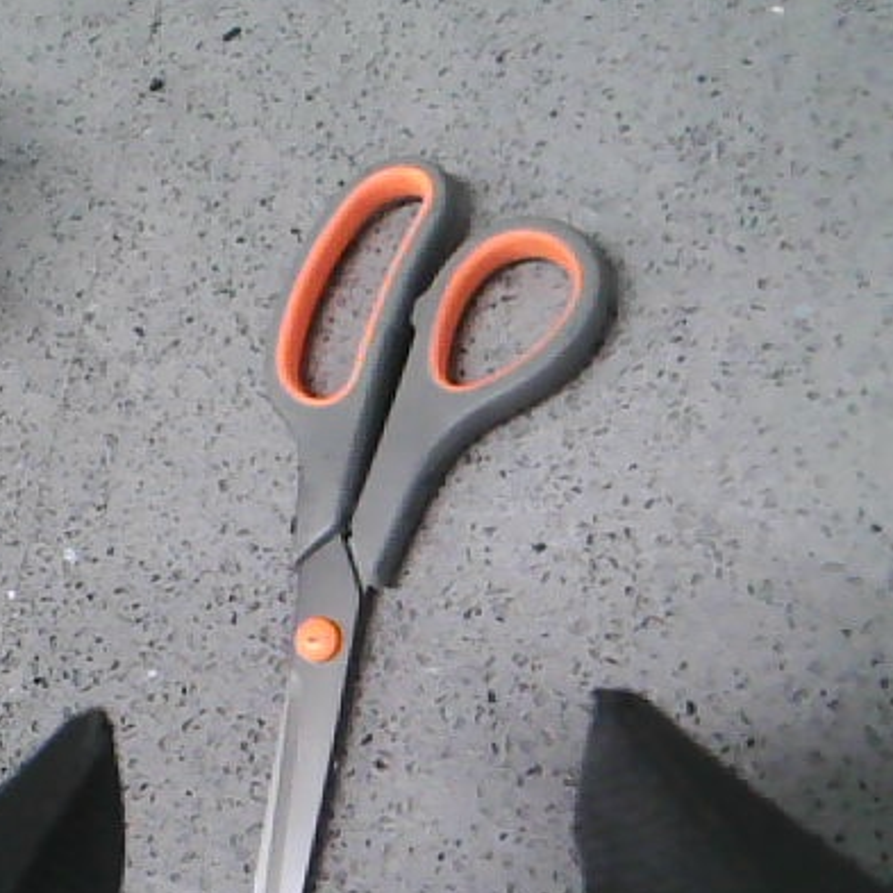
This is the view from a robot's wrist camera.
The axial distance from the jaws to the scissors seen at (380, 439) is 144 millimeters.
